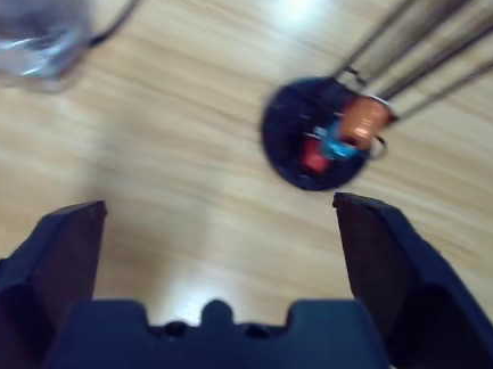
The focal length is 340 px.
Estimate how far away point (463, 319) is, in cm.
7.2
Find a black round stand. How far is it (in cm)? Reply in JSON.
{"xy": [303, 105], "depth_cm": 31.3}
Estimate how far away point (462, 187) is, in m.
0.34
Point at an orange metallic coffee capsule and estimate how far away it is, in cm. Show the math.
Location: (367, 114)
Opposite edges: (346, 108), (377, 133)
Size in pixels = √((377 - 346)² + (133 - 108)²) = 40 px
Actual size ≈ 2.6 cm
Depth = focal length × actual size / size in pixels = 340 × 2.6 / 40 = 22.1 cm
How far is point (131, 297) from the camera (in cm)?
27.7
